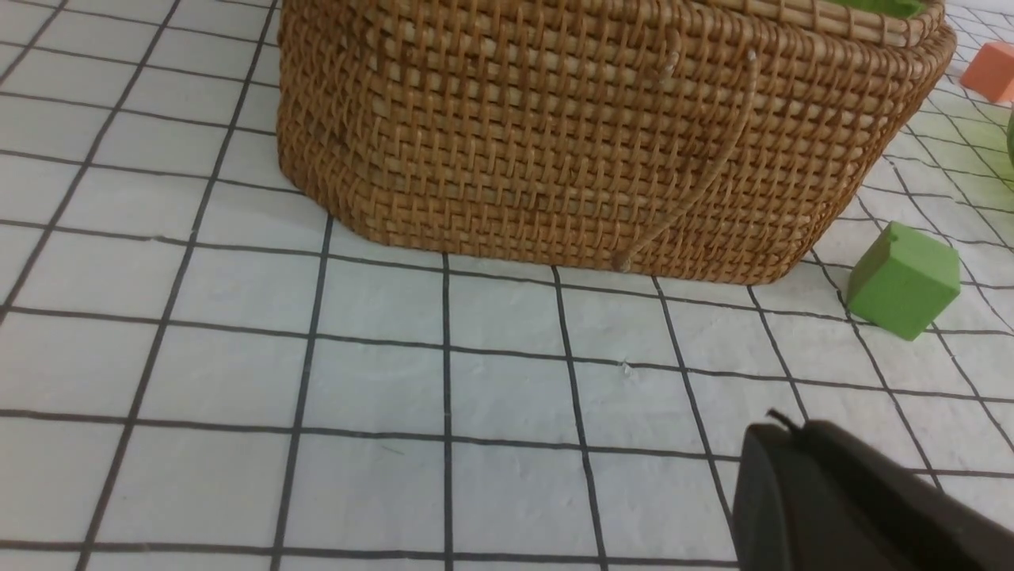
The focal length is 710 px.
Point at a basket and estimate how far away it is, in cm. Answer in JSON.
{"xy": [554, 135], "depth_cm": 26.1}
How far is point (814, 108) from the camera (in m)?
0.265
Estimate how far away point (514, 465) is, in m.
0.239
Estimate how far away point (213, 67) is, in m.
0.362
